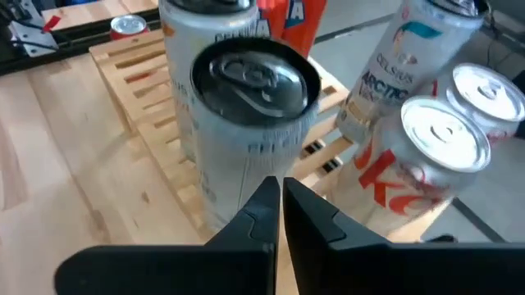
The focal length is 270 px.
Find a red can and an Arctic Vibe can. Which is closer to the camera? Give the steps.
Red can: pixel (128, 24), depth ≈ 44.0 cm
Arctic Vibe can: pixel (432, 25), depth ≈ 18.6 cm
Depths: 18.6 < 44.0
Answer: Arctic Vibe can
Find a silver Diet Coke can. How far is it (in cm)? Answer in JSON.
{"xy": [422, 156], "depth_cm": 14.6}
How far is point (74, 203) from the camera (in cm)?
38.2
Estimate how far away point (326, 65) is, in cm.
206.5
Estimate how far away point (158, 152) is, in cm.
26.2
